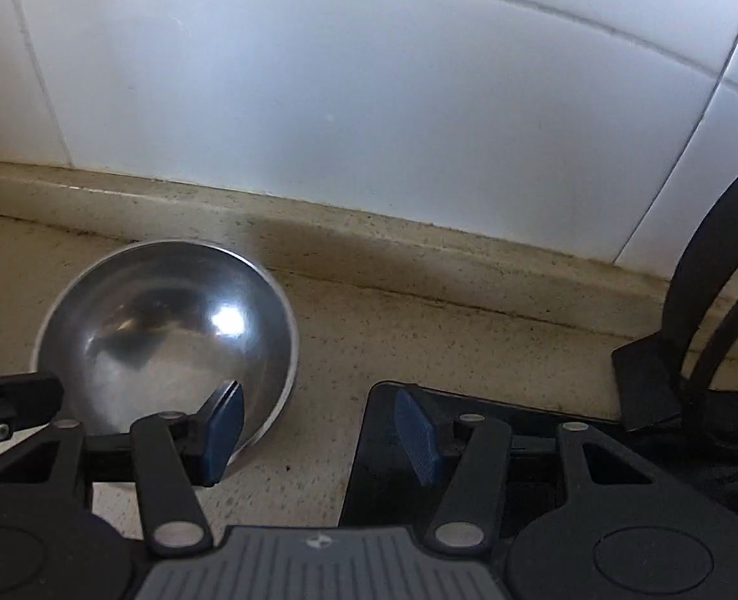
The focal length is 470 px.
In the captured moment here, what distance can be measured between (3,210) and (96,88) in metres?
0.144

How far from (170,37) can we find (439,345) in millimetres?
199

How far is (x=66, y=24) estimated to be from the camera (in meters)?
0.162

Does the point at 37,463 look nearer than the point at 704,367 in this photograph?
Yes

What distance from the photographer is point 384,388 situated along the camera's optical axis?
0.746 ft

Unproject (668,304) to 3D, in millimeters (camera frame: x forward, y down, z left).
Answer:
(199, 4, -146)

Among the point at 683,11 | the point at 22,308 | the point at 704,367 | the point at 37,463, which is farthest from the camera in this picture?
the point at 22,308

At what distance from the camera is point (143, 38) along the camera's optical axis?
0.558 feet

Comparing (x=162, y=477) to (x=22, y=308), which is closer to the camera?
(x=162, y=477)

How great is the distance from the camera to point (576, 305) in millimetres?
250

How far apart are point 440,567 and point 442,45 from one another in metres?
0.170

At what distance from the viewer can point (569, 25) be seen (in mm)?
144

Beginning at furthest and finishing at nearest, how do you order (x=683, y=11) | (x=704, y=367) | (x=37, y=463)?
(x=704, y=367)
(x=683, y=11)
(x=37, y=463)

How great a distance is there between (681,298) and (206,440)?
0.202 meters

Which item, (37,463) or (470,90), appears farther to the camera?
(470,90)

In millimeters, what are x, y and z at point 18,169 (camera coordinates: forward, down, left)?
(239, -84, 225)

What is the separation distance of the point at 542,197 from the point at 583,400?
11.1cm

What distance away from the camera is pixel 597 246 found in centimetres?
23.2

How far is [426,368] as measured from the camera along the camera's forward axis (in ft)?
0.792

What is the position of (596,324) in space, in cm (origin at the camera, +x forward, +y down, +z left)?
(25.9, 1.5, -13.4)

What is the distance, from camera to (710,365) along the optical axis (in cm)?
16.3

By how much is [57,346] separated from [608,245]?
27.2 centimetres

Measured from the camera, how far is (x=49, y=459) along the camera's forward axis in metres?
0.070
